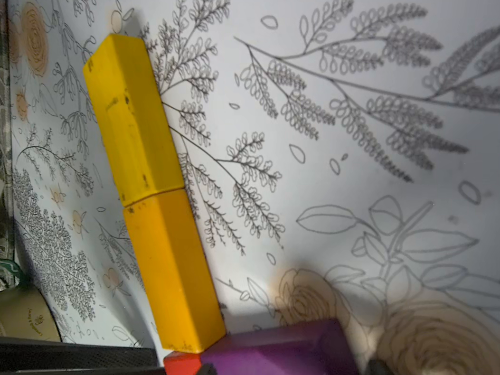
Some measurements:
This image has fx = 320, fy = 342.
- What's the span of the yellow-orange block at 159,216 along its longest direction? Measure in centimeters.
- About 6.0 centimeters.
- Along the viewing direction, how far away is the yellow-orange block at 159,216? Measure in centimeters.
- About 12.4 centimeters.
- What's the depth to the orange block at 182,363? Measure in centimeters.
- About 13.1 centimeters.
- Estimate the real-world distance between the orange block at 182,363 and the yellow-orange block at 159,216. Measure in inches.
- About 2.3 inches.
